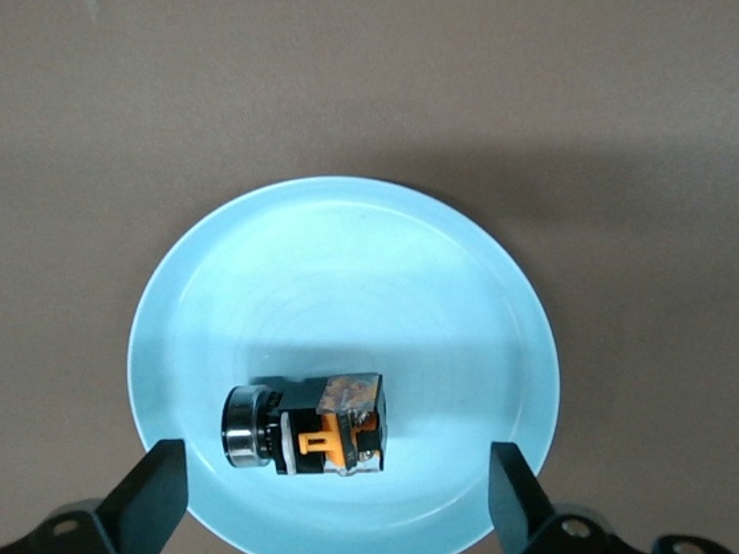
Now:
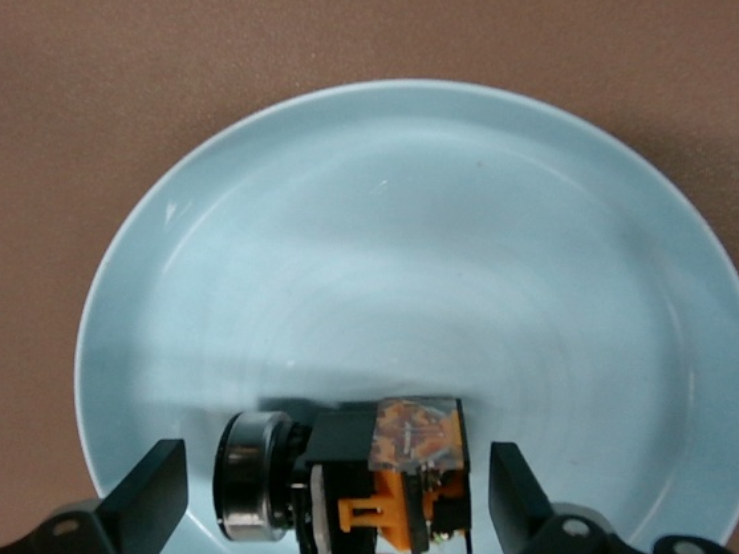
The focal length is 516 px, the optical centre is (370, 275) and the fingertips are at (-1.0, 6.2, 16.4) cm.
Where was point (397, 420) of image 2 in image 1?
[339, 387]
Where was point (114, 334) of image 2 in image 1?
[151, 344]
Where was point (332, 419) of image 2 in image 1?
[296, 388]
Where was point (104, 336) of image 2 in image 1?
[144, 345]
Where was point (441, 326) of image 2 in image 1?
[360, 322]
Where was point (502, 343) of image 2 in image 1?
[400, 329]
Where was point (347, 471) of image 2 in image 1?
[304, 415]
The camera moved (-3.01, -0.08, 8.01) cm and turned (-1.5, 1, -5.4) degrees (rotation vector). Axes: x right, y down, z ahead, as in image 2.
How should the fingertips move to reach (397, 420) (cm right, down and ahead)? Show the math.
Match in image 1: (339, 387)
Lens distortion: small
With the camera's turn undone = (339, 387) rotated by (1.5, -1, 5.4) degrees = (320, 369)
Disparity in x = 320 - 397 = -77 px
Pixels from centre = 320 - 370 = -50 px
Depth = (focal length * move right - pixels from centre * move ahead) / disparity = (516 * (-3.01) - (-50) * 8.01) / (-77) = (-1553.16 - (-400.5)) / (-77) = -1152.66 / (-77) = 15.0 cm
Right of the camera = (x - centre x) * depth / focal length = (397 - 370) * 15.0 / 516 = 0.8 cm
Down from the camera = (y - centre y) * depth / focal length = (420 - 275) * 15.0 / 516 = 4.2 cm
Offset = (right, down, depth) - fingertips = (0.8, 4.2, 15.0) - (-1.0, 6.2, 16.4) = (1.8, -2.0, -1.4) cm
Between the fingers? no
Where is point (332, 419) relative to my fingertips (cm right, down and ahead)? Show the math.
Match in image 1: (296, 388)
Lens distortion: small
With the camera's turn undone = (296, 388) rotated by (1.5, -1, 5.4) degrees = (278, 366)
Disparity in x = 278 - 332 = -54 px
Pixels from centre = 278 - 370 = -92 px
Depth = (focal length * move right - pixels from centre * move ahead) / disparity = (516 * (-3.01) - (-92) * 8.01) / (-54) = (-1553.16 - (-736.92)) / (-54) = -816.24 / (-54) = 15.1 cm
Right of the camera = (x - centre x) * depth / focal length = (332 - 370) * 15.1 / 516 = -1.1 cm
Down from the camera = (y - centre y) * depth / focal length = (419 - 275) * 15.1 / 516 = 4.2 cm
Offset = (right, down, depth) - fingertips = (-1.1, 4.2, 15.1) - (-1.0, 6.2, 16.4) = (-0.1, -2.0, -1.3) cm
Between the fingers? no
